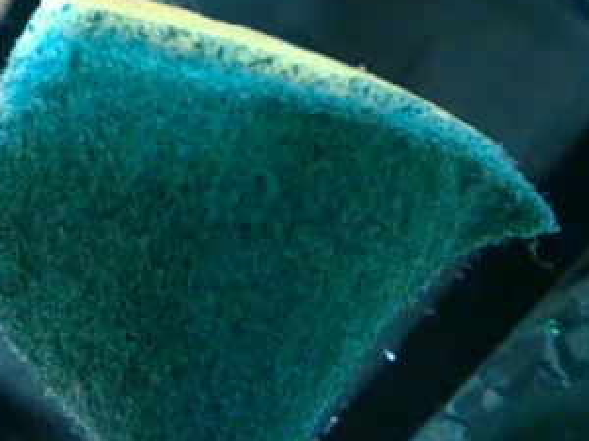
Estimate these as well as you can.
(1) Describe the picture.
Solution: A close-up of a worn green scouring sponge with a pale yellow edge, in front of a dark, blurry background.
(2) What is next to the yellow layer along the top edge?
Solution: The rough green scouring layer is right next to the yellow layer.
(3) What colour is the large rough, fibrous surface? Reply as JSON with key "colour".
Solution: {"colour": "green"}
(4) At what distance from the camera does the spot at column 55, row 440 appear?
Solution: Roughly 25.9 centimeters from the viewpoint.
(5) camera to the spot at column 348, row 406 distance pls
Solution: That's 26.3 centimeters.
